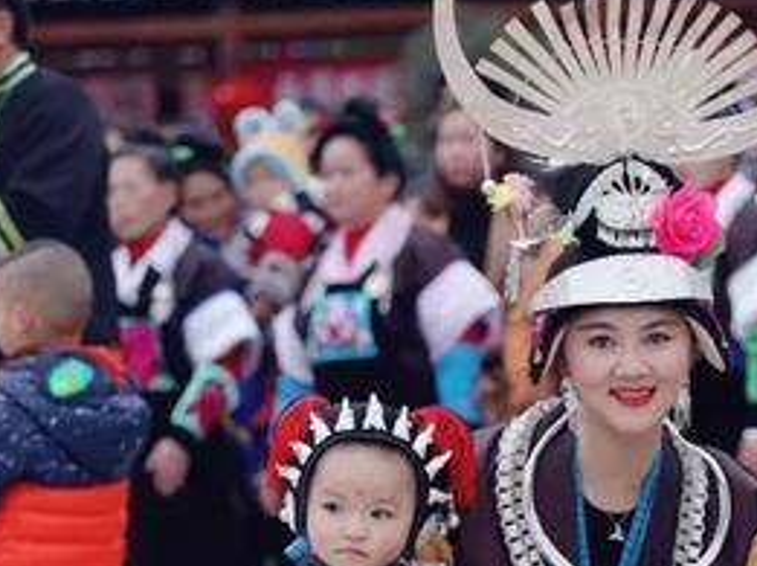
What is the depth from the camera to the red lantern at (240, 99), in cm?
1683.6
